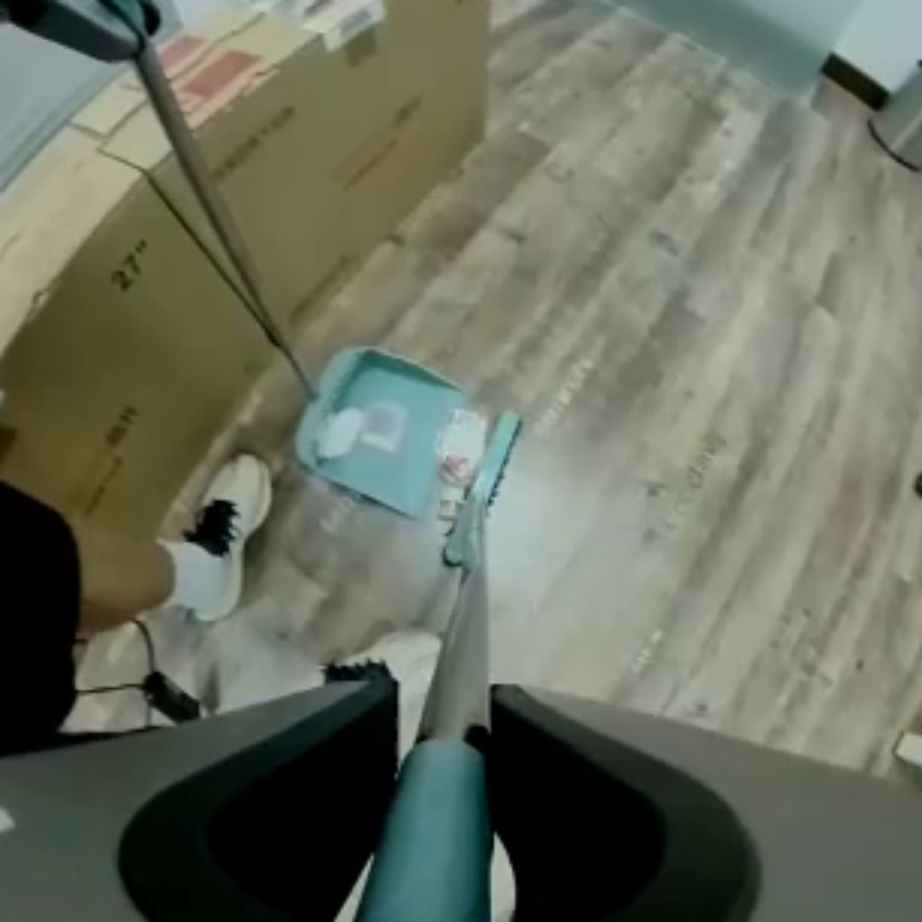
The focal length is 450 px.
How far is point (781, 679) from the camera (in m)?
0.674
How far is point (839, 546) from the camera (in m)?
0.717
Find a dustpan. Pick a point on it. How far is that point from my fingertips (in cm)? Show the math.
Where the fingertips would meet: at (417, 678), depth ≈ 10.7 cm
Dustpan: at (387, 405), depth ≈ 79.5 cm
Ahead = object depth - fingertip depth = 79.5 - 10.7 = 68.8 cm
Right of the fingertips ≈ -9.7 cm
Down from the fingertips ≈ -16.1 cm
Total distance = sqrt(ahead^2 + right^2 + down^2) = sqrt(68.8^2 + (-9.7)^2 + (-16.1)^2) = 71.3 cm
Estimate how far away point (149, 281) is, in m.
0.481
